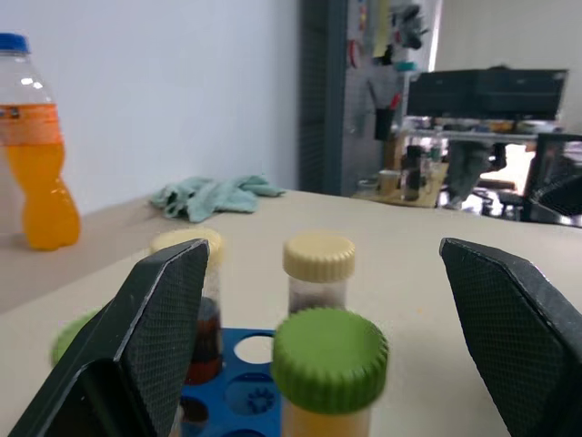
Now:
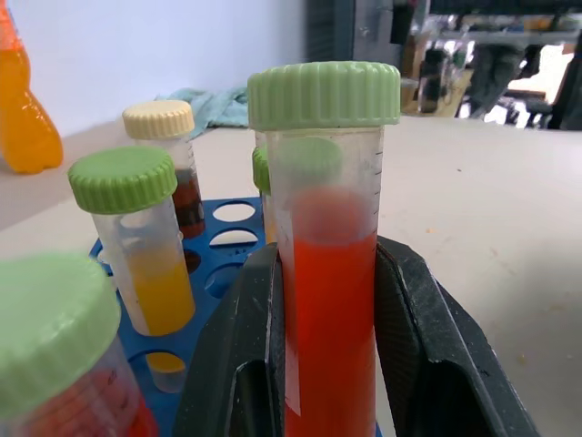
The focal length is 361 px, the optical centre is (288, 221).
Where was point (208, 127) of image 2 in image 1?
[215, 211]
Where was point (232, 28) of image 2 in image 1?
[235, 125]
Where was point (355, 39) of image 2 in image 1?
[343, 135]
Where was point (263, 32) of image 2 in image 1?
[262, 128]
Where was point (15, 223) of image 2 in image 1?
[36, 298]
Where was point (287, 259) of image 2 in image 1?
moved
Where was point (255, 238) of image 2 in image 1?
hidden
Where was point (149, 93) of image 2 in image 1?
[158, 178]
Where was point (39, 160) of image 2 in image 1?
[57, 238]
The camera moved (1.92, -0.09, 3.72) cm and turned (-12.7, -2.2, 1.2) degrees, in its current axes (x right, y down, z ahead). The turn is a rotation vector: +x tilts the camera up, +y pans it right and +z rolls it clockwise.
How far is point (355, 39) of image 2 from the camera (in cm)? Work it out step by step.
In image 1: (343, 135)
Lens distortion: small
Without the rotation = (343, 135) rotated by (12.7, 2.2, -1.2) degrees = (360, 42)
Parallax in x = 360 - 355 = 5 px, too small to triangulate
Depth ≈ 101.6 cm
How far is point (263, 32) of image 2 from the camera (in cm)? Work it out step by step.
In image 1: (262, 128)
Lens distortion: small
Without the rotation = (262, 128) rotated by (12.7, 2.2, -1.2) degrees = (271, 37)
Parallax in x = 271 - 263 = 8 px, too small to triangulate
Depth ≈ 87.5 cm
